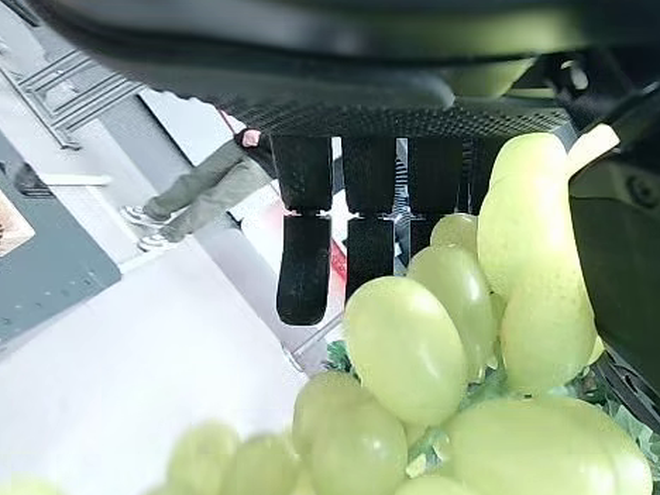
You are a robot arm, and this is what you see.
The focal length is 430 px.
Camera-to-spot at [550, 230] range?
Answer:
approx. 0.074 m
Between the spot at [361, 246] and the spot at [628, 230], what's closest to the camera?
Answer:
the spot at [628, 230]
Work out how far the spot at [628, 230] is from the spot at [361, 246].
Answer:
approx. 0.099 m
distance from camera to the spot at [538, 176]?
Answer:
approx. 0.079 m
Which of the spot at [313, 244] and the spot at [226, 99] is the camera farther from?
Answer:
the spot at [313, 244]
